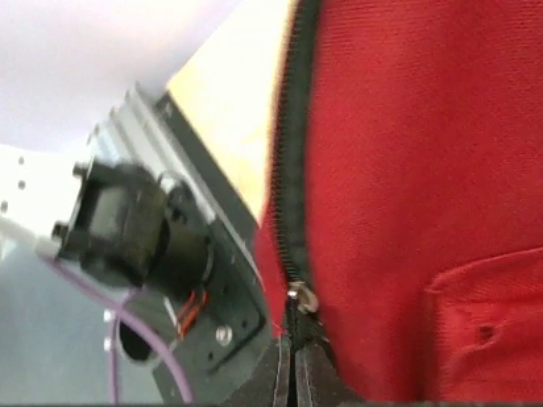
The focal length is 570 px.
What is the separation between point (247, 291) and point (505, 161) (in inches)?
12.95

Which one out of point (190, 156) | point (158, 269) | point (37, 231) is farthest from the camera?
point (190, 156)

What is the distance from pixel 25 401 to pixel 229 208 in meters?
0.298

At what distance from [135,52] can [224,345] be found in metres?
0.388

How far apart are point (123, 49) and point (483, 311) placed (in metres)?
0.582

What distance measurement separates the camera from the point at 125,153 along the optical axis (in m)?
0.688

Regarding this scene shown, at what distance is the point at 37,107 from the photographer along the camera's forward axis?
0.688m

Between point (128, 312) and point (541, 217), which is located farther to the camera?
point (128, 312)

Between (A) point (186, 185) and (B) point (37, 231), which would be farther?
(A) point (186, 185)

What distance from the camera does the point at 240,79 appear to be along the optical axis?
2.061 feet

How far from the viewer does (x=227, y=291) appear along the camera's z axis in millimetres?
505

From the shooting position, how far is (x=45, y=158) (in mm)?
421

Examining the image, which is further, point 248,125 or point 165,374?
point 248,125

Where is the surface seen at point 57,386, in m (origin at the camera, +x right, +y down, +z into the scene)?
(-0.215, 0.184, 0.585)

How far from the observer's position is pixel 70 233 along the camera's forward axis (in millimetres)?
413

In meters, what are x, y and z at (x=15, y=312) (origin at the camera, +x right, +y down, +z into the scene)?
(-0.300, 0.128, 0.685)

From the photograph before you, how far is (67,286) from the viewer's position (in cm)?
64.5

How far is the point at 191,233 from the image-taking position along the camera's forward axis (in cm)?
52.5

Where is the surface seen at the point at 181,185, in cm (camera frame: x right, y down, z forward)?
(-9.3, -1.9, 60.1)

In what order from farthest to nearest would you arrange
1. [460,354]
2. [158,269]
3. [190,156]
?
[190,156] > [158,269] > [460,354]

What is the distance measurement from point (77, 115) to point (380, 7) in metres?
0.624

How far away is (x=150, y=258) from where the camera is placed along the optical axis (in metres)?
0.461

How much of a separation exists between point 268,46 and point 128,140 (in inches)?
8.06
